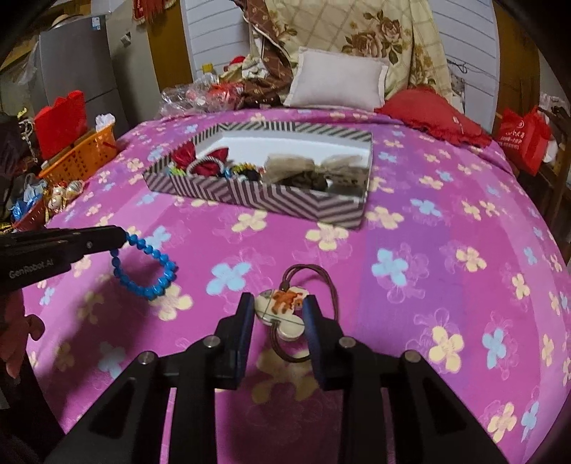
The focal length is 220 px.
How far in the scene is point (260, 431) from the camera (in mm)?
99

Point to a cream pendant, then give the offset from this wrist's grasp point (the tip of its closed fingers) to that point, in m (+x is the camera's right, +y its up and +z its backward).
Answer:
[282, 309], offset (0.003, -0.002, 0.003)

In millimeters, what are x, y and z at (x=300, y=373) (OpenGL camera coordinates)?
(17, -86, -125)

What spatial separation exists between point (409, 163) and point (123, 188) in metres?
0.546

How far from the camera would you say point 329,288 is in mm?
170

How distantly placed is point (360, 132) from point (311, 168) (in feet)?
0.624

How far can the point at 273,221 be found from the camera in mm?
233

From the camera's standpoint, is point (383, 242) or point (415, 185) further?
point (415, 185)

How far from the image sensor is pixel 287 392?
11.7 centimetres

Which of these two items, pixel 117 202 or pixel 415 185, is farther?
pixel 117 202

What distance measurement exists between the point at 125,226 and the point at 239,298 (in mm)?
219

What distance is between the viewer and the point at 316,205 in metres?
0.208

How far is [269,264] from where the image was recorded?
0.193 meters

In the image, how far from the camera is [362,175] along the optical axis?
218 millimetres

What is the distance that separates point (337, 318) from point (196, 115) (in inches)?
36.45

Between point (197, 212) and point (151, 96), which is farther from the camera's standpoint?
point (151, 96)

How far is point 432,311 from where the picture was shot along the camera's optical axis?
14.0 cm

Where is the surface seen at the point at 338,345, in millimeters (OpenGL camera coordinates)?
(24, -39, -75)
